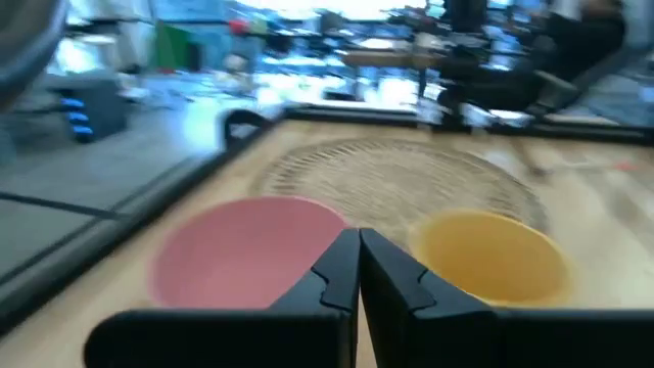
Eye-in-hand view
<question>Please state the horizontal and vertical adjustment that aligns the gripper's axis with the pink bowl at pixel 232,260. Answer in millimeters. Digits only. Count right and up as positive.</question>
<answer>(-96, -105)</answer>
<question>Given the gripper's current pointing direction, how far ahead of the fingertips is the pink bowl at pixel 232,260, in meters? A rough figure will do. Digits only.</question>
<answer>0.16</answer>
